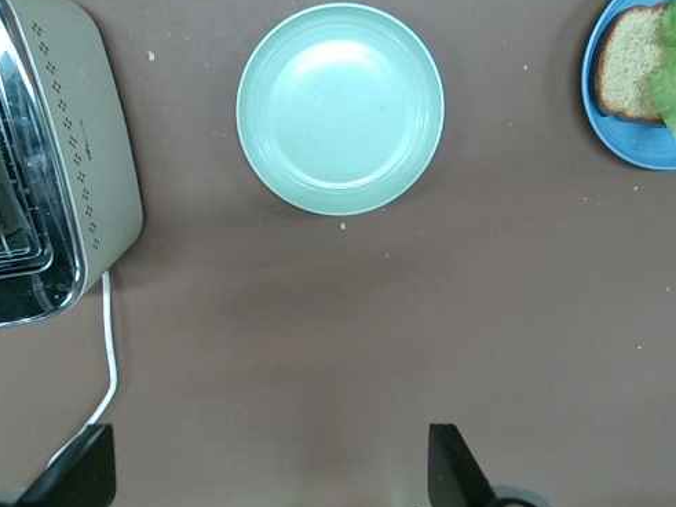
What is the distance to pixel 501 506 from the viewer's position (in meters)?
0.11

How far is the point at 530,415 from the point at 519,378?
5.5 cm

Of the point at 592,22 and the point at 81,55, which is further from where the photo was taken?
the point at 592,22

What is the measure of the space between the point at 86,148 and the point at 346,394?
39.5 cm

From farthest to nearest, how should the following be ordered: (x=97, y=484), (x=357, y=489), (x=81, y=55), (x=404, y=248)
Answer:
1. (x=357, y=489)
2. (x=404, y=248)
3. (x=81, y=55)
4. (x=97, y=484)

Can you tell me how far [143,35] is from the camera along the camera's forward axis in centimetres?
48.9

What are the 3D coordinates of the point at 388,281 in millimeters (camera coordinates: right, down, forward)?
(55, 31, 590)

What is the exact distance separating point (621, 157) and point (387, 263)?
0.27m

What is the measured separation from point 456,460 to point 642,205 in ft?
1.81

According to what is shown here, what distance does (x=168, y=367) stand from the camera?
0.60 metres

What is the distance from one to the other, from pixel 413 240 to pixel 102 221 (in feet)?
1.03

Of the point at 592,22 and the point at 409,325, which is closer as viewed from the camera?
the point at 592,22

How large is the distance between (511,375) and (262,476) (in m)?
0.32

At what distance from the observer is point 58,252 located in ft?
1.21

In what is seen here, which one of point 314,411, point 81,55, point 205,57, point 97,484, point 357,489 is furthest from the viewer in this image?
point 357,489

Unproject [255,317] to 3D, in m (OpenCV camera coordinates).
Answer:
(-0.092, 0.071, 0.591)

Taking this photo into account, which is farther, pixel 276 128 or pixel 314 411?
pixel 314 411

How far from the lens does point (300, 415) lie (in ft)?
2.08

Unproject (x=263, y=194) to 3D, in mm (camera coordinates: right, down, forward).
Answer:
(-77, -61, 548)

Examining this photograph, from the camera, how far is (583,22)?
0.52m

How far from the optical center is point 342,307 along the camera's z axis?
1.953 ft

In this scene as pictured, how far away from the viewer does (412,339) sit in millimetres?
614

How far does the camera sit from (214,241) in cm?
56.0
